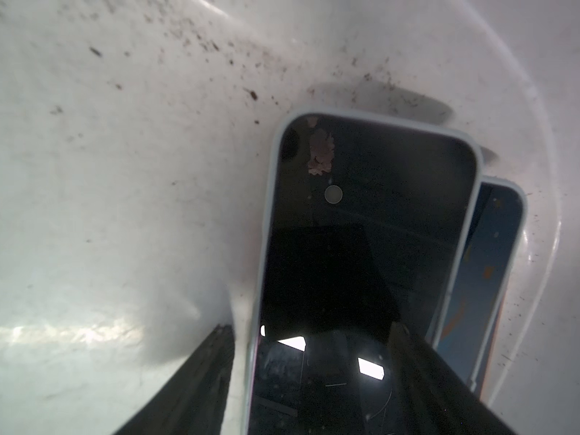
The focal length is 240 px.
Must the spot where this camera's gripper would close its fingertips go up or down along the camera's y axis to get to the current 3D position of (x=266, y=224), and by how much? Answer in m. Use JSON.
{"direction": "up", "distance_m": 0.044}

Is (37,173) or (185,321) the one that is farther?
(185,321)

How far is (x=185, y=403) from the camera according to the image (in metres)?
0.067

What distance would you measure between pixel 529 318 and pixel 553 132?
116 mm

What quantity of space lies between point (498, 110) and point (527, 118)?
0.013 metres

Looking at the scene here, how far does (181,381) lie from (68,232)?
0.169 ft

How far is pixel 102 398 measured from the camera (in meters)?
0.093

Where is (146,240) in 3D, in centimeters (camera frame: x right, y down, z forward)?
(-4.6, 0.7, 8.2)

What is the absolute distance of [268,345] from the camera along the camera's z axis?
0.299 ft

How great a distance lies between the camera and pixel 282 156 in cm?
7.8

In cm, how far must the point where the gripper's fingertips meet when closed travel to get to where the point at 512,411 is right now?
16.3

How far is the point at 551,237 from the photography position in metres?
0.125

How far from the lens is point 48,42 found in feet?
0.205

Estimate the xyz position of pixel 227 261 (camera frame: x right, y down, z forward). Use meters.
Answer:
(-0.022, 0.015, 0.091)

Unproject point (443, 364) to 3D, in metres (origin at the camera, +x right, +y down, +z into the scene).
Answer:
(0.043, 0.038, 0.068)

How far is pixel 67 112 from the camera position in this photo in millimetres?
67

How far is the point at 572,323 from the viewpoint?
133 mm

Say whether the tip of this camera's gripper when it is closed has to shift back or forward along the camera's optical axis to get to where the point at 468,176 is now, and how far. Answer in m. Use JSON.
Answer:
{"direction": "back", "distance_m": 0.019}

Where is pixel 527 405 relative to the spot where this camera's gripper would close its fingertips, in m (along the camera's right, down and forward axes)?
(0.142, 0.063, 0.051)

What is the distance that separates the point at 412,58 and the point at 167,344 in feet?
0.425

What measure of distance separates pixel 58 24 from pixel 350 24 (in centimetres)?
7.9

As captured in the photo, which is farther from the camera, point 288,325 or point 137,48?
point 288,325

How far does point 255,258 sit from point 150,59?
6.6cm

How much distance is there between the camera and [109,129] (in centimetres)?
7.1
